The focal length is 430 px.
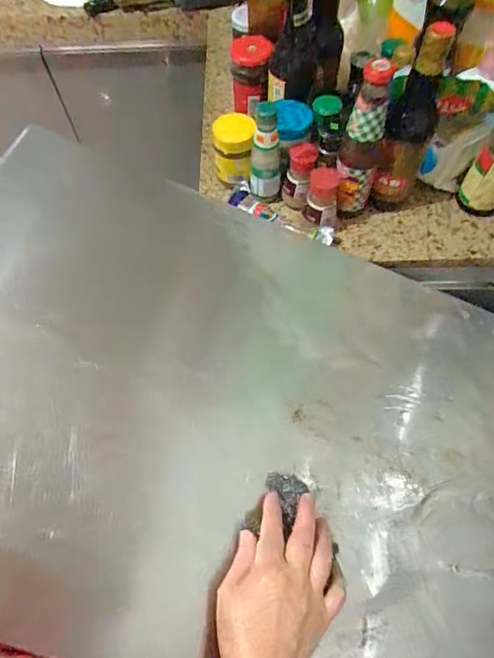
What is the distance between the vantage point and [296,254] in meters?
0.545

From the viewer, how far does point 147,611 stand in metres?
0.543

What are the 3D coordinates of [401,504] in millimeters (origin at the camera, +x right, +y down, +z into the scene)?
(166, 190, 469)

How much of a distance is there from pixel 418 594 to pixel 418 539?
0.166 feet

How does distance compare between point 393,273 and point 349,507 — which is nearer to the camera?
point 349,507

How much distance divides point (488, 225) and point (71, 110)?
1142mm

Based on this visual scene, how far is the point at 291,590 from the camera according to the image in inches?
13.95

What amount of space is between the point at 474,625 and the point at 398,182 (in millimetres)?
534

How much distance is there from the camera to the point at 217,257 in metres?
0.540

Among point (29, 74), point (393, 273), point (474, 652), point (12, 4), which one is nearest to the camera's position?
point (474, 652)

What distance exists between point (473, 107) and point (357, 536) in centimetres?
53.6

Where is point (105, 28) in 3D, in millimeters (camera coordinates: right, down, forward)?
(-317, -671, 970)

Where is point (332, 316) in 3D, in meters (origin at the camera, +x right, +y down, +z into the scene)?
(0.106, -0.015, 0.541)

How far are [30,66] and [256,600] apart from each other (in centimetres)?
126.8

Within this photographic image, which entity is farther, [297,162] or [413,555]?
[297,162]

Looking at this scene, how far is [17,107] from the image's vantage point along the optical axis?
1219 mm

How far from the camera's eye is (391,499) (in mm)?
469

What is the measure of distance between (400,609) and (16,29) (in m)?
1.265

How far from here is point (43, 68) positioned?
1.094m

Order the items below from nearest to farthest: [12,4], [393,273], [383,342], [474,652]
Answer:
1. [474,652]
2. [383,342]
3. [393,273]
4. [12,4]

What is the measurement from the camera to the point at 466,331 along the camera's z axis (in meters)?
0.606

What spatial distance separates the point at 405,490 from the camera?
0.476 meters
